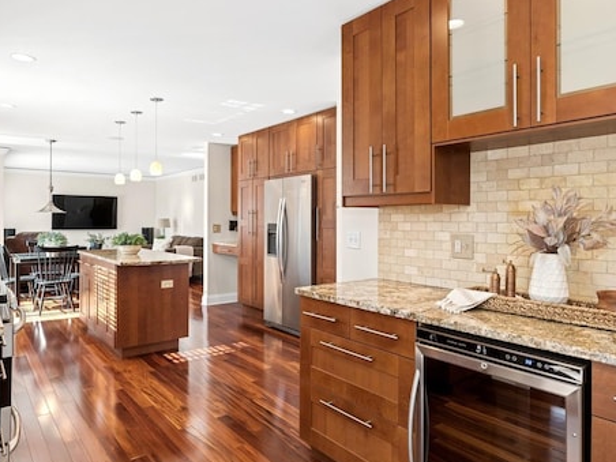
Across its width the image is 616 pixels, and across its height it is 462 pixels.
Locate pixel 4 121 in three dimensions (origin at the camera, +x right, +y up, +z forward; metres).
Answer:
(-3.65, 1.32, 5.45)

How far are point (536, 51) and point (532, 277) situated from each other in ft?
2.96

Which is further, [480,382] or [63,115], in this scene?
[63,115]

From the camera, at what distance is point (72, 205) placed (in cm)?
1091

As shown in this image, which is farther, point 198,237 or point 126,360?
point 198,237

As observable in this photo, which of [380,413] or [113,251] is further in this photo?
[113,251]

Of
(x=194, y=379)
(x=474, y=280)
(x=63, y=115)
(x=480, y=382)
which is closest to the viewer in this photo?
(x=480, y=382)

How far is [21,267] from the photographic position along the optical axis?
7.07 metres

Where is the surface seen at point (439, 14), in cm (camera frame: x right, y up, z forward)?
(63, 104, 213)

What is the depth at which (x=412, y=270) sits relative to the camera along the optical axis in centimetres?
261

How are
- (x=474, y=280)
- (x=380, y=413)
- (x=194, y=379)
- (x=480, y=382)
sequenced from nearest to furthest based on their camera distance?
(x=480, y=382)
(x=380, y=413)
(x=474, y=280)
(x=194, y=379)

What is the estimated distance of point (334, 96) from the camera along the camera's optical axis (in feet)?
14.3

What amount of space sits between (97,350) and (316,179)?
274 cm

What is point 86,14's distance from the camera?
2.58m

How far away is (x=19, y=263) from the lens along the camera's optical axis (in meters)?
6.77

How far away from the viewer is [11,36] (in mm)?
2889

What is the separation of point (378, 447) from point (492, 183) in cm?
134

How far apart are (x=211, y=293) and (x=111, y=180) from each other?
6429 mm

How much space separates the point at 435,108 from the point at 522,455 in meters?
1.47

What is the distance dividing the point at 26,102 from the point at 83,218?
708 centimetres

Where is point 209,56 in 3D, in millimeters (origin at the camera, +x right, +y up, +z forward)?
(-715, 1266, 3252)

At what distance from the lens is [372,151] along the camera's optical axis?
97.1 inches

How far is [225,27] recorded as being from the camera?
276 centimetres
